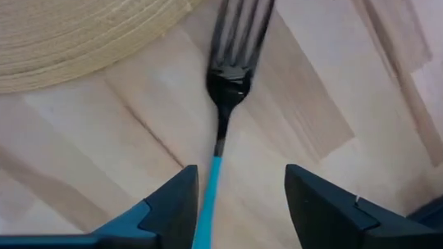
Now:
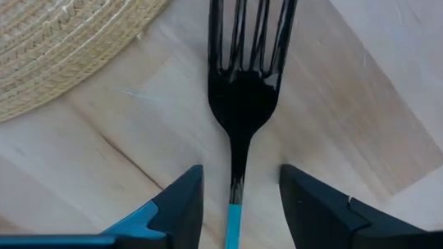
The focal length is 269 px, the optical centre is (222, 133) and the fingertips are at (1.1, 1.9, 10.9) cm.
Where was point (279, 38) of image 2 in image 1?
[255, 46]
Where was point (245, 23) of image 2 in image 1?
[235, 34]
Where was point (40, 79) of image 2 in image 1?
[86, 56]
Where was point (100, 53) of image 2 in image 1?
[134, 43]
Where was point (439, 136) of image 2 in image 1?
[349, 119]
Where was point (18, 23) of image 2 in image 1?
[76, 15]
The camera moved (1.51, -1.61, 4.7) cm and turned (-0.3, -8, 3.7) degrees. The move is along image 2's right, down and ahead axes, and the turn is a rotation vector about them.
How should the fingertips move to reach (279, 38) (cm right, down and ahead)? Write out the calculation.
In image 1: (255, 46)
Lens distortion: small
Without the rotation = (255, 46) rotated by (0.3, 8, -3.7) degrees = (288, 39)
Disparity in x = 288 - 279 = 9 px, too small to triangulate
Depth ≈ 9.1 cm
Right of the camera = (x - centre x) * depth / focal length = (279 - 222) * 9.1 / 269 = 1.9 cm
Down from the camera = (y - centre y) * depth / focal length = (38 - 133) * 9.1 / 269 = -3.2 cm
Offset = (right, down, depth) - fingertips = (1.9, -3.2, 9.1) - (1.1, 1.9, 10.9) = (0.8, -5.1, -1.8) cm
If I closed now, would that point be between the fingertips? no
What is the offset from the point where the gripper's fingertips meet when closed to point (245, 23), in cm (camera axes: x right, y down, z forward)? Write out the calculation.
In image 1: (235, 34)
Lens distortion: small
Without the rotation = (235, 34) rotated by (0.3, 8, -3.7) degrees = (267, 29)
Disparity in x = 267 - 245 = 22 px
Pixels from centre = 267 - 222 = 45 px
Depth = (focal length * move right - pixels from centre * move ahead) / disparity = (269 * 1.51 - 45 * 4.7) / 22 = (406.19 - 211.5) / 22 = 194.69 / 22 = 8.8 cm
Right of the camera = (x - centre x) * depth / focal length = (245 - 222) * 8.8 / 269 = 0.8 cm
Down from the camera = (y - centre y) * depth / focal length = (23 - 133) * 8.8 / 269 = -3.6 cm
Offset = (right, down, depth) - fingertips = (0.8, -3.6, 8.8) - (1.1, 1.9, 10.9) = (-0.3, -5.5, -2.1) cm
If I closed now, would that point be between the fingertips? no
